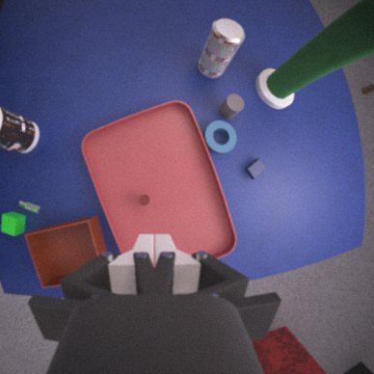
The battery @ (30, 206) to the tray @ (162, 172), how far? -> They're about 26.9 cm apart.
Which of the bin @ (64, 248) and the spot at (243, 13) is at the front, depth-wise? -> That's the bin @ (64, 248).
Okay, the tray @ (162, 172) versus the spot at (31, 337): which one's closer to the camera? -> The tray @ (162, 172), by the look of it.
Report the depth value at the can @ (220, 47). -> The depth is 29.0 cm.
Would you say the block @ (255, 169) lies more than 25 cm from where the camera is? -> Yes
How far off is the battery @ (30, 206) from whoever took this picture? -> 33.1 cm or so.
how far between the spot at (31, 337) and the can @ (220, 47) -> Looks like 179.8 cm.
